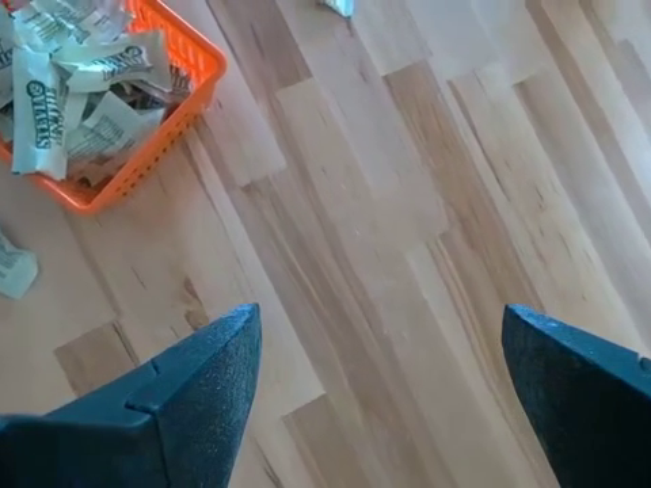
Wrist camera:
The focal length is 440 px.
The estimated depth of the tray located at [144, 147] from the camera is two hundred forty-five millimetres.
The camera is separated from the spot at [303, 388] by two hundred eighty-two millimetres.
Relative to the camera, the spot at [349, 331] sits at a depth of two hundred eighty-nine millimetres.
Looking through the camera, the spot at [79, 94] is about two hundred thirty-three millimetres away.
From the camera's viewpoint, the closer of the spot at [354, 244] and the spot at [570, 382] is the spot at [570, 382].
